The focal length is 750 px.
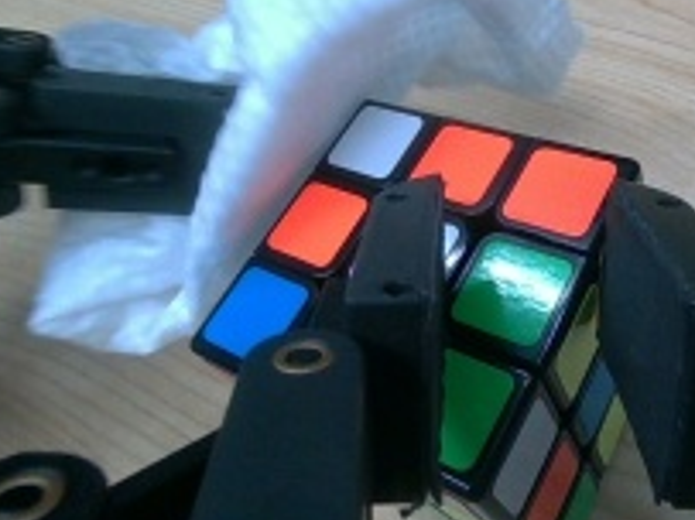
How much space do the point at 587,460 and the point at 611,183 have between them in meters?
0.046

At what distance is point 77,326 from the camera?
0.146m

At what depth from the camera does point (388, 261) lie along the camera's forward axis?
0.079 metres

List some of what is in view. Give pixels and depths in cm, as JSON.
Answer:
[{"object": "multicoloured cube", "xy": [481, 299], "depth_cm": 9.4}, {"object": "white wipe", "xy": [309, 42], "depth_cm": 10.2}]

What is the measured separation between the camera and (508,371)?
8.9 cm

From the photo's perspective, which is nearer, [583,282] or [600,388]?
[583,282]

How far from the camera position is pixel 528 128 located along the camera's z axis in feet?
0.635

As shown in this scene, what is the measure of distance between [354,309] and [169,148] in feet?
0.214

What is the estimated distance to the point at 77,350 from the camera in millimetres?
219

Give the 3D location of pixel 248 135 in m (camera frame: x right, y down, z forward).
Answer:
(-0.014, -0.018, 0.109)

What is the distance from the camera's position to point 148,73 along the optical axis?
0.441 feet

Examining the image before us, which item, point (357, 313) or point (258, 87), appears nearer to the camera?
point (357, 313)

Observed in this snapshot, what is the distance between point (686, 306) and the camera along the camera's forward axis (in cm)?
6.8

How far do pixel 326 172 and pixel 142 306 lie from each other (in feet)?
0.164

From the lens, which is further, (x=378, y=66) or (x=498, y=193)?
(x=378, y=66)

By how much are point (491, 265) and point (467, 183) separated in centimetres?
1.4

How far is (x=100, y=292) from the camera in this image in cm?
14.2

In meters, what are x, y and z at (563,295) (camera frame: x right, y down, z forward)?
(0.027, 0.005, 0.092)
